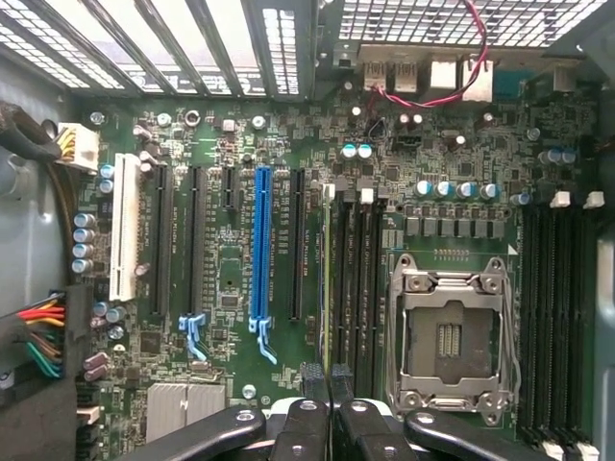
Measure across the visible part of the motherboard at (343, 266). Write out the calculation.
Physical size ≈ 31.6 cm
Edge pixels: (81, 279), (587, 255)
Size in pixels = √((587 - 81)² + (279 - 255)²) = 507 px
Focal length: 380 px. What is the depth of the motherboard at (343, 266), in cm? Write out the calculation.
Distance from the camera = focal length × physical size / size in pixels = 380 × 31.6 / 507 = 23.7 cm
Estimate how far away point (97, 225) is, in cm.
23.4
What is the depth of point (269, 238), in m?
0.231
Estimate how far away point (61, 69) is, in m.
0.200
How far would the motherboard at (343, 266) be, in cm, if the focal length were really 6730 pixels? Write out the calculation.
Distance from the camera = focal length × physical size / size in pixels = 6730 × 31.6 / 507 = 419.5 cm
